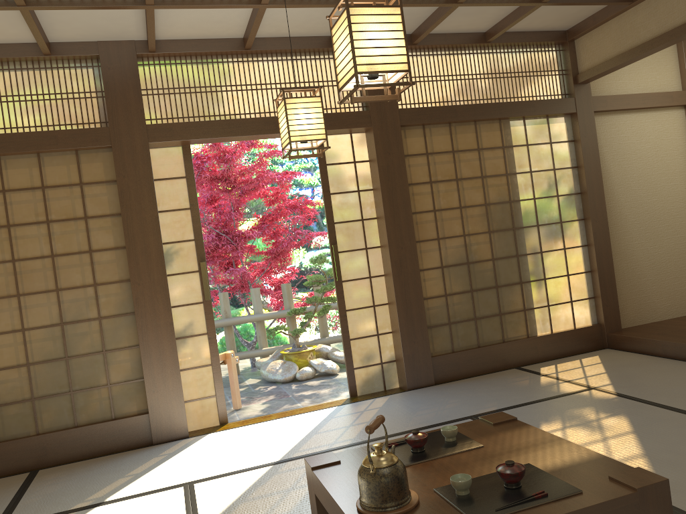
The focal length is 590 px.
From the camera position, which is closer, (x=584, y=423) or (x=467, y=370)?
(x=584, y=423)

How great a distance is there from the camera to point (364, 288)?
5098mm

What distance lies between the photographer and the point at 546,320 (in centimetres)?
549

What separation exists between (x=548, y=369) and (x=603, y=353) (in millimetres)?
689

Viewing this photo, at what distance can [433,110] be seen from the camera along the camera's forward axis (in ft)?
16.8

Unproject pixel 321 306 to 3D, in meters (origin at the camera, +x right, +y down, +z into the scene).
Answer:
(-0.28, 0.63, 7.54)

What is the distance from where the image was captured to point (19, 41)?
4.18 metres

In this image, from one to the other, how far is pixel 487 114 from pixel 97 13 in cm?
322

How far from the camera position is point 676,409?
11.8 ft

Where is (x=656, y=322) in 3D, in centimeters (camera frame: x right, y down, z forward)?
(304, 64, 577)

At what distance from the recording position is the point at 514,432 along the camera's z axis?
2.60 m

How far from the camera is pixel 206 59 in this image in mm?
4656

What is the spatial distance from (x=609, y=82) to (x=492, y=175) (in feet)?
5.28

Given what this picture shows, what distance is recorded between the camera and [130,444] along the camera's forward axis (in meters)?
4.37

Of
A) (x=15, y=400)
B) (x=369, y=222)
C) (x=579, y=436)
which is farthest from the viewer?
(x=369, y=222)

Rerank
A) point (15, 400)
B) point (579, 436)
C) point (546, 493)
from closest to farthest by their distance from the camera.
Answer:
1. point (546, 493)
2. point (579, 436)
3. point (15, 400)

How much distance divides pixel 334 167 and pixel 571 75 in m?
2.44

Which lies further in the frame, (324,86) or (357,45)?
(324,86)

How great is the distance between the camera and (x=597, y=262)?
219 inches

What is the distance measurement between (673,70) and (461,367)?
12.3 feet

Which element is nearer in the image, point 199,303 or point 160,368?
point 160,368

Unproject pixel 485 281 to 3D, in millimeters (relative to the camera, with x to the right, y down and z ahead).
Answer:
(1274, 219, 5318)

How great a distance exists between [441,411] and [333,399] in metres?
1.46
